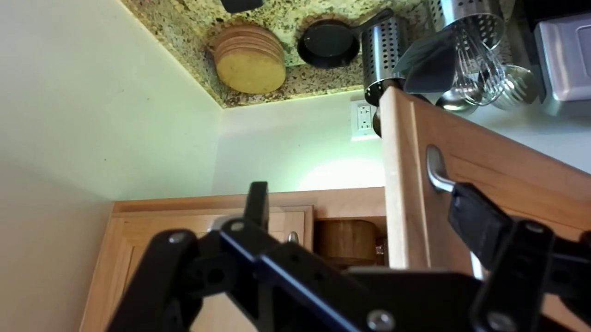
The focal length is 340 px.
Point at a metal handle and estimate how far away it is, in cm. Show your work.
Location: (440, 180)
Endpoints: (427, 147), (447, 191)
Apparent size = sqrt((447 - 427)^2 + (191 - 147)^2) = 48 px
Physical size: about 2.8 cm
Depth = focal length * physical size / apparent size = 340 * 2.8 / 48 = 19.8 cm
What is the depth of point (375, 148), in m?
0.851
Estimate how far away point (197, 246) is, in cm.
11.0
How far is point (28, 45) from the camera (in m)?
0.525
